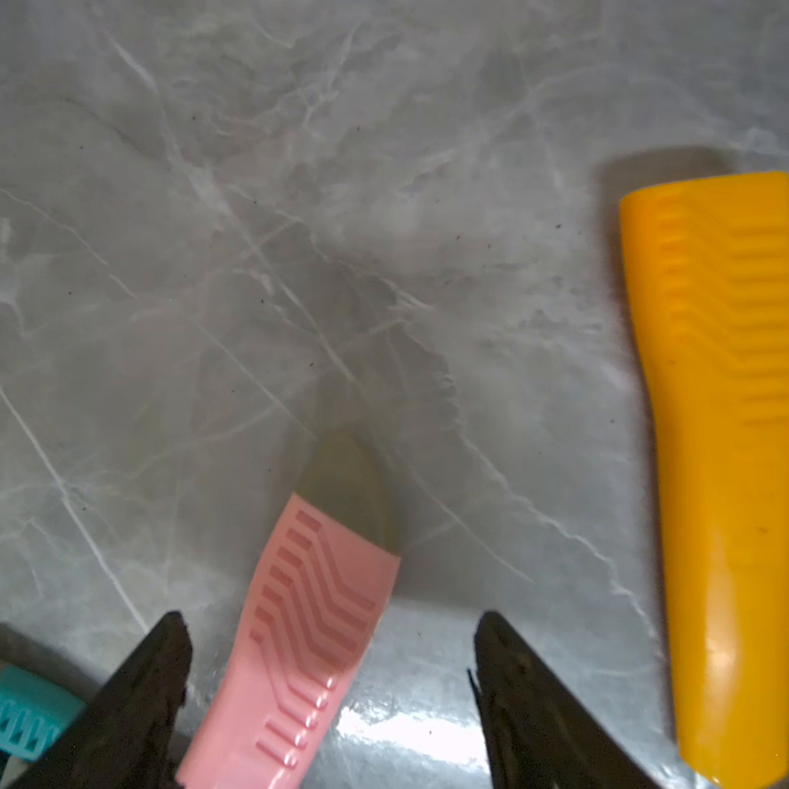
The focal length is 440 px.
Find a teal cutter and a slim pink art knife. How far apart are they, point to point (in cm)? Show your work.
Teal cutter: pixel (9, 711), depth ≈ 12.8 cm
Slim pink art knife: pixel (302, 635), depth ≈ 11.2 cm
Offset in the image plane ≈ 9.1 cm
Depth offset = 12.8 − 11.2 = 1.6 cm
Total distance = √(offset in the image plane² + depth offset²) = √(9.1² + 1.6²) = 9.2 cm
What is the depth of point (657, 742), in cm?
11.6
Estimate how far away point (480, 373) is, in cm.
12.3
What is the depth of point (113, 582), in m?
0.14
